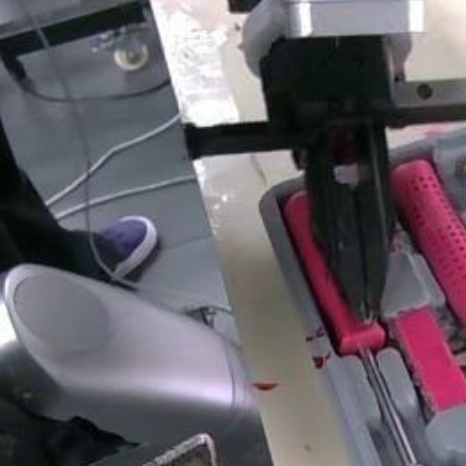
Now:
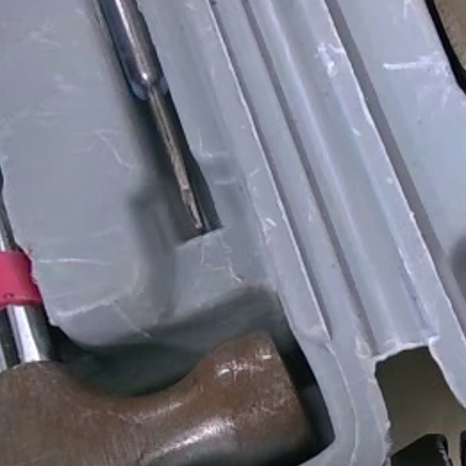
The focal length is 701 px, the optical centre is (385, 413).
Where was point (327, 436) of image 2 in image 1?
out of view
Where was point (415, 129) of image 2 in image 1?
out of view
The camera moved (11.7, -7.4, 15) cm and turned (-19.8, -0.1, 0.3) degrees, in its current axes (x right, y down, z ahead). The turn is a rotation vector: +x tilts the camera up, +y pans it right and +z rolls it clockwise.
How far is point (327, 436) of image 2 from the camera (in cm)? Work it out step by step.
Same point in image 1: out of view, so can't triangulate
Estimated depth ≈ 9.4 cm
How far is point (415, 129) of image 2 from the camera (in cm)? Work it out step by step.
Same point in image 1: out of view, so can't triangulate
Estimated depth ≈ 9.8 cm
